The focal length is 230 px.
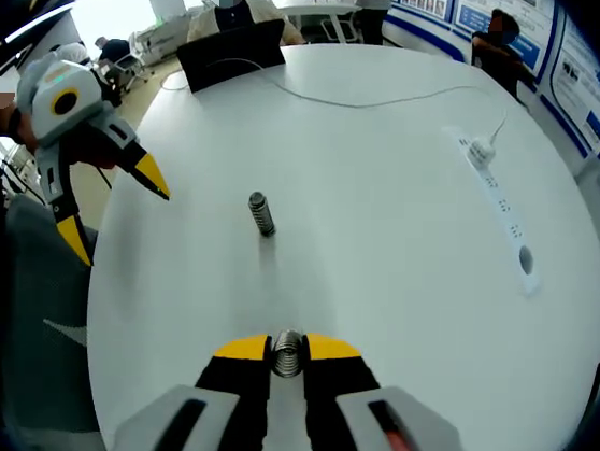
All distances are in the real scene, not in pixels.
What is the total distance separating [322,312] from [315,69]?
18.43 inches

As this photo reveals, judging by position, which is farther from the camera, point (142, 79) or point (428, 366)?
point (142, 79)

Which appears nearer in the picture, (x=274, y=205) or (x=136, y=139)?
(x=136, y=139)

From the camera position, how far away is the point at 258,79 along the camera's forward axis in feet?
1.29

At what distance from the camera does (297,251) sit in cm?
21.6

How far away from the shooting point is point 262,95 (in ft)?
1.17

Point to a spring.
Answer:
(286,357)

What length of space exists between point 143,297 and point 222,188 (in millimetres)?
158

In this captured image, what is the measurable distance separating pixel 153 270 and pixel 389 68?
0.61m

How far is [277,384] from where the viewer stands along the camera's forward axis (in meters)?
0.16

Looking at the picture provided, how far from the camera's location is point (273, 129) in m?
0.30

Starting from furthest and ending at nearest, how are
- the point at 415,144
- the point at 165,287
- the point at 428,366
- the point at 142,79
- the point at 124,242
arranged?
the point at 142,79
the point at 415,144
the point at 124,242
the point at 165,287
the point at 428,366

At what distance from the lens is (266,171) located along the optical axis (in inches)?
10.48

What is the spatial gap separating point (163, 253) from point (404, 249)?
10.19 inches

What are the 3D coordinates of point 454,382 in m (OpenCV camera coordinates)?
(0.155, 0.152, 0.142)

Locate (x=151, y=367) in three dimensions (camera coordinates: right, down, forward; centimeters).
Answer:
(-14.9, 14.5, 15.9)

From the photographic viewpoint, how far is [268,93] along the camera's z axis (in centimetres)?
36.1

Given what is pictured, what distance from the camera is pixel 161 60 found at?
2777mm
